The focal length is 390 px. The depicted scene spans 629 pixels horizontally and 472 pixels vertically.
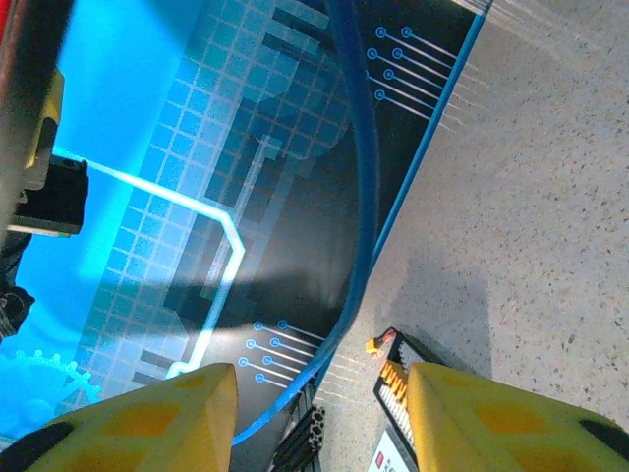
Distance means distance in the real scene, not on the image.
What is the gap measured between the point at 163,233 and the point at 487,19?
0.60 meters

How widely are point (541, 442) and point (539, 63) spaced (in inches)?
16.19

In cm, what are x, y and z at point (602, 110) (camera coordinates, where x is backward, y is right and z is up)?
(-26.1, 19.7, 8.9)

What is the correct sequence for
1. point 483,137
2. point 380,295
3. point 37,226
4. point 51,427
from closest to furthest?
1. point 51,427
2. point 37,226
3. point 483,137
4. point 380,295

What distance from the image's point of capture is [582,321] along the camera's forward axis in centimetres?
21.2

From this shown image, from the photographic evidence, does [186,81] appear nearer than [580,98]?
No

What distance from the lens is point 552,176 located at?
11.19 inches

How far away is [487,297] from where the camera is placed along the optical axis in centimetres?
30.2

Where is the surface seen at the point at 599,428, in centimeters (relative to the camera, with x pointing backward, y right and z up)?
(-6.1, 4.6, -3.0)

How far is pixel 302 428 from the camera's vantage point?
0.56 meters

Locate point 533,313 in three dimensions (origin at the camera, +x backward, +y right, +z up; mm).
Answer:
(-249, 142, -48)

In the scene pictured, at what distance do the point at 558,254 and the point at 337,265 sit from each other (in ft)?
1.46

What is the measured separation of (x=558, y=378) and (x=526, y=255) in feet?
0.31

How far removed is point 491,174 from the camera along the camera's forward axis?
0.37 metres

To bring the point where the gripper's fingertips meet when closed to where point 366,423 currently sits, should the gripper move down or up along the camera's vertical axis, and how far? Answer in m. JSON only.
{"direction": "down", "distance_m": 0.164}

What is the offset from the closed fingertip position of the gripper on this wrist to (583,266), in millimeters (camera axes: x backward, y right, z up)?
(-133, 157, 19)

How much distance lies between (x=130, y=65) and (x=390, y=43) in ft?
1.38

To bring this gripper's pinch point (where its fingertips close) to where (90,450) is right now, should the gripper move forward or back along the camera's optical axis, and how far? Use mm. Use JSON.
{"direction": "back", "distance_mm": 34}

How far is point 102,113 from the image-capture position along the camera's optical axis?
607 mm

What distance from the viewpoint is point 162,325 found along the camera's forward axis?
0.67 meters

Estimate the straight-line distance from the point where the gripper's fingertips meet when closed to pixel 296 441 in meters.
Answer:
0.53

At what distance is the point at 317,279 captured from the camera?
0.68 m

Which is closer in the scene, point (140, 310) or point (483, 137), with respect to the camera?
point (483, 137)

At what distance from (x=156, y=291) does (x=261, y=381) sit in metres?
0.25

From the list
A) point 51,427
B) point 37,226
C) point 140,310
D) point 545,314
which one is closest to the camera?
point 51,427

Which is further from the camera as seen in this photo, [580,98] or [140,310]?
[140,310]

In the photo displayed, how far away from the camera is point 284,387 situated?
0.70 metres
